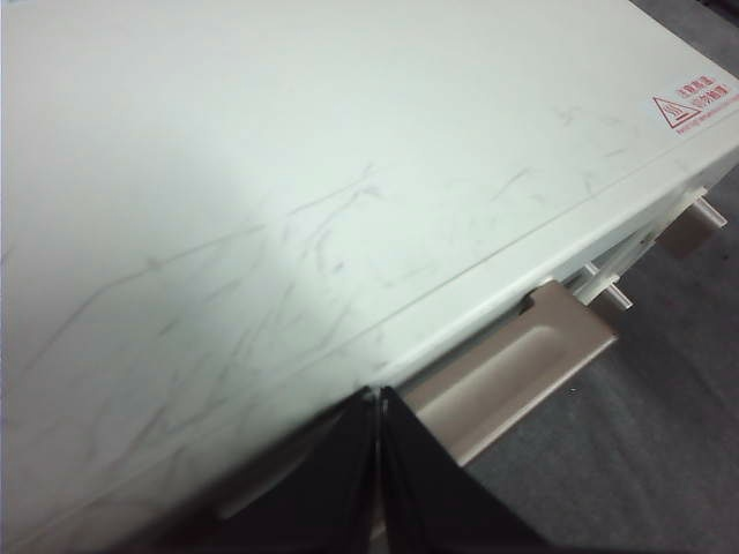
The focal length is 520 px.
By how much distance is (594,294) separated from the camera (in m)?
0.304

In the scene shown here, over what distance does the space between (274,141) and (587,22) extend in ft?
0.526

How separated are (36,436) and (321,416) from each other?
0.061m

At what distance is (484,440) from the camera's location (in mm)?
140

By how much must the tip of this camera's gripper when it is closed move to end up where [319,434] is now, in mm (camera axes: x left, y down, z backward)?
(16, 9, -7)

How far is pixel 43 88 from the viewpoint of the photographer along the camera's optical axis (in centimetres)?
16.5

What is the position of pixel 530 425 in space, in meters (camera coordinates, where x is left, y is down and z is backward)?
(-0.100, 0.097, -0.346)

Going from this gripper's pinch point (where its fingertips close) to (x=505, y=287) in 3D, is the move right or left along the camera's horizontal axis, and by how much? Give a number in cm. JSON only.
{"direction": "right", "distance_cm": 3.6}

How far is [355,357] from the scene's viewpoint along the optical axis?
0.439ft

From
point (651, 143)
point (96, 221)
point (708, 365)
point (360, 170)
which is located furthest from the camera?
point (708, 365)

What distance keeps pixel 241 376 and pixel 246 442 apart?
0.051ft

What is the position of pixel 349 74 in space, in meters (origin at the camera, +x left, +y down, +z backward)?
(0.010, -0.074, -0.191)

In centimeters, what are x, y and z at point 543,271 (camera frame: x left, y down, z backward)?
(-5.0, -0.2, -16.0)

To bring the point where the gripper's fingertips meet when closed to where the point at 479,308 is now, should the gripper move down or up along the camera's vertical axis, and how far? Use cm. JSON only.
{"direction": "up", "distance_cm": 2.1}

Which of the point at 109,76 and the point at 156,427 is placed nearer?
the point at 156,427

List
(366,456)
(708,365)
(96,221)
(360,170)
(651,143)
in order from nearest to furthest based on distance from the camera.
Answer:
(366,456) < (96,221) < (360,170) < (651,143) < (708,365)

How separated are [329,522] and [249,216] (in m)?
0.095

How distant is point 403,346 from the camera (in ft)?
0.451

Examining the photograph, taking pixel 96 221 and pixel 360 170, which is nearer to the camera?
pixel 96 221

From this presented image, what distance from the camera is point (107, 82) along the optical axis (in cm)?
17.0

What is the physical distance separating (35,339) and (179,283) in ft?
0.112

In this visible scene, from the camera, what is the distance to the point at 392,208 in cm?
16.0

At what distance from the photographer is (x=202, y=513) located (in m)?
0.120

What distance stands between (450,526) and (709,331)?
1.369ft

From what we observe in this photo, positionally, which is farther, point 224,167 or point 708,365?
point 708,365

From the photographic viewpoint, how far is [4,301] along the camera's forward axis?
0.414ft

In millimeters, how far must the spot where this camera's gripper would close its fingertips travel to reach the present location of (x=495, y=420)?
38
